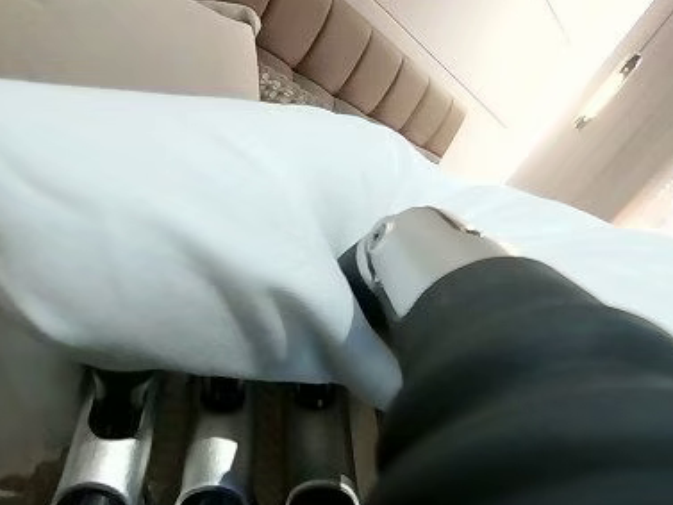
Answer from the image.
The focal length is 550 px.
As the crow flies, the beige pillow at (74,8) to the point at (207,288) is 847 millimetres.
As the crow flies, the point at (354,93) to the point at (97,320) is 1630 millimetres.
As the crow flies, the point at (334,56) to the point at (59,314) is 1529 millimetres.
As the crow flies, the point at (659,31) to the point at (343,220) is 3067 millimetres.
